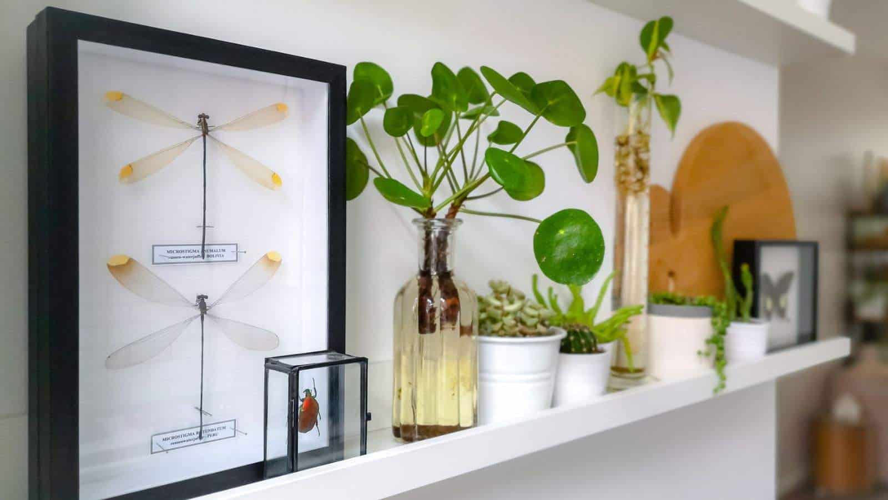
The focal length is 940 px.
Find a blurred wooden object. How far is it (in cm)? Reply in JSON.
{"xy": [709, 191], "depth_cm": 112.1}
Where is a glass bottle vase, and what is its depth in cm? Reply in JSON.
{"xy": [631, 238], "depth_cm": 96.7}
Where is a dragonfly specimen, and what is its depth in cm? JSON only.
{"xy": [174, 298], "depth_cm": 61.1}
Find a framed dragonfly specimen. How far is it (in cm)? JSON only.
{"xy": [204, 131], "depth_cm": 62.3}
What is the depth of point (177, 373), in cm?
61.0
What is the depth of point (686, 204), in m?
1.08
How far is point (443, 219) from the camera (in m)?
0.70
